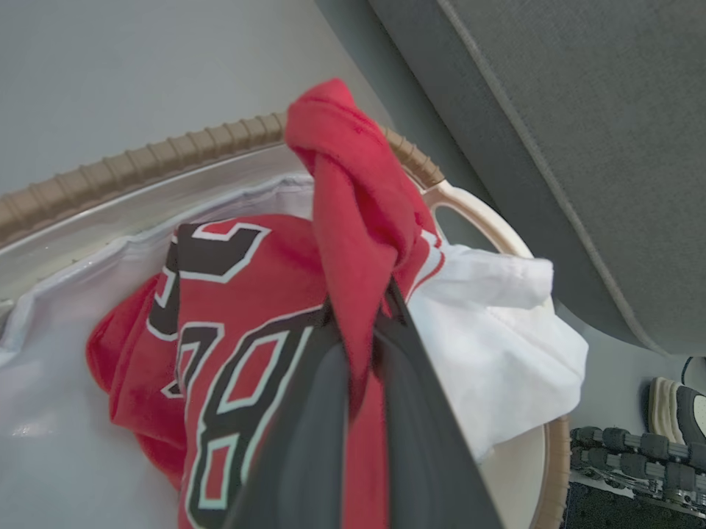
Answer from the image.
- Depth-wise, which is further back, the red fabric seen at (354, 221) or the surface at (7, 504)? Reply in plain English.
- I think the surface at (7, 504).
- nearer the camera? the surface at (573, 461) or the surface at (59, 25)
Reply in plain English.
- Should be the surface at (59, 25).
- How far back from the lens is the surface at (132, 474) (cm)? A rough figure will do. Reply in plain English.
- It's roughly 17 cm from the lens.
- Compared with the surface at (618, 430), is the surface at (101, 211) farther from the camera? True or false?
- false
